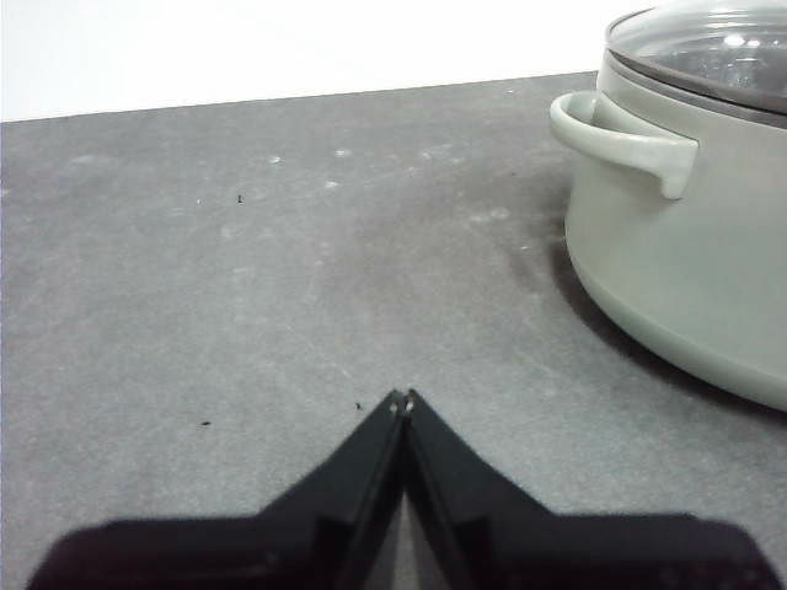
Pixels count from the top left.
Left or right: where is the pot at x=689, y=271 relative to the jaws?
right
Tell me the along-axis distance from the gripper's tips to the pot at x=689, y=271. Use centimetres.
11.0
